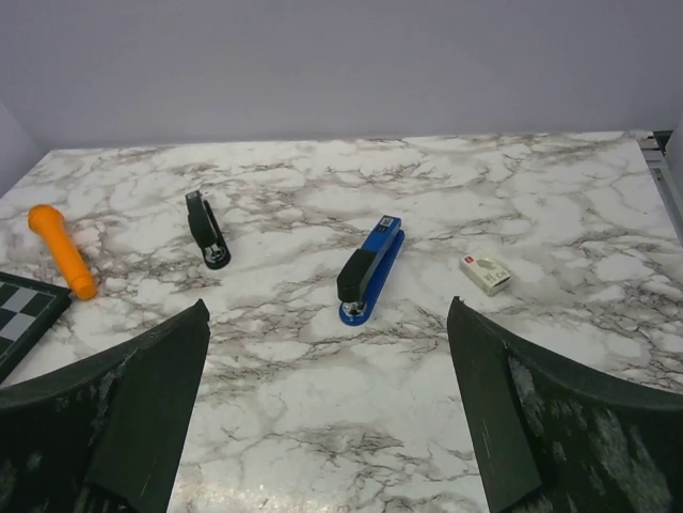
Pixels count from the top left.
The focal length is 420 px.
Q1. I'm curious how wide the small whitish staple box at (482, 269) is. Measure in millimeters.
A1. Roughly 35 mm.

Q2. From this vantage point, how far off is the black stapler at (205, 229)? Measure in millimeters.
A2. Roughly 545 mm.

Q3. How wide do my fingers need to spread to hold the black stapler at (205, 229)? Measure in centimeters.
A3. Roughly 3.7 cm.

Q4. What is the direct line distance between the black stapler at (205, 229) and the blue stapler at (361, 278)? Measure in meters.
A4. Roughly 0.228 m.

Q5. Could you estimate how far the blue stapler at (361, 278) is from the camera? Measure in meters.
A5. Roughly 0.451 m.

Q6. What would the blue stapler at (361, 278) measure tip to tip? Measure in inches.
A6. Roughly 5.8 in.

